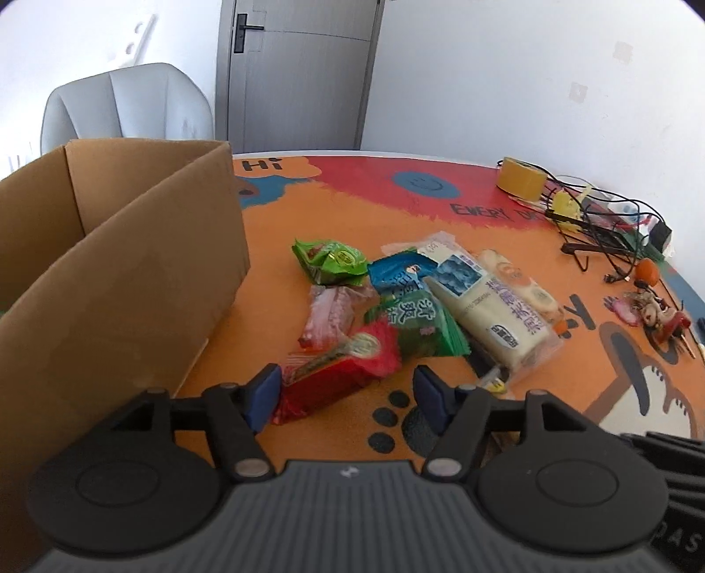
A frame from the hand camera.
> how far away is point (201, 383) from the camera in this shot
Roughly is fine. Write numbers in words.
One hundred fifty-six millimetres
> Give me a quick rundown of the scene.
A black gripper is reaching over a colorful, cartoon-printed table toward a small pile of wrapped snacks. An open carton stands on the left, and tangled cables and a roll of tape sit toward the back right. Behind the table are a pale chair, a grey door and white walls.
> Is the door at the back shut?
Yes, it's shut.
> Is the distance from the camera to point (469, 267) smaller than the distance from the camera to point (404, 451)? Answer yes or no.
No
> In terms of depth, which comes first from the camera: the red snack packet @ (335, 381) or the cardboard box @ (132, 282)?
The cardboard box
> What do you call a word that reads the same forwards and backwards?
A palindrome
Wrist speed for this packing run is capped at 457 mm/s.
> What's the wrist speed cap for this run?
457 mm/s
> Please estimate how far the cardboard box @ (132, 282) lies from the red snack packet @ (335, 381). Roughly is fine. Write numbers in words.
Eighty-seven millimetres
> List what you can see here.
An open cardboard box, several wrapped snacks, a roll of yellow tape, black cables, small toy-like items, a printed table, a grey chair, a door and a black gripper.
